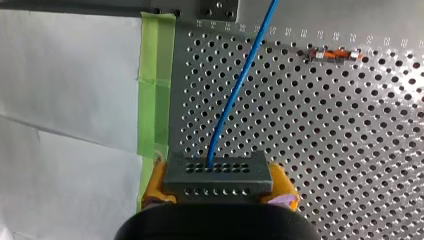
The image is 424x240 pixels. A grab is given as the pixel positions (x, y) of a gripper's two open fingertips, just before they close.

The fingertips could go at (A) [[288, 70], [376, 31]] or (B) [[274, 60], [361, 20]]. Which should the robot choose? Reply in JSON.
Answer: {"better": "A", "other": "slips"}

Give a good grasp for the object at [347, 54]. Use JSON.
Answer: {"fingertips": [[328, 71], [335, 36]]}

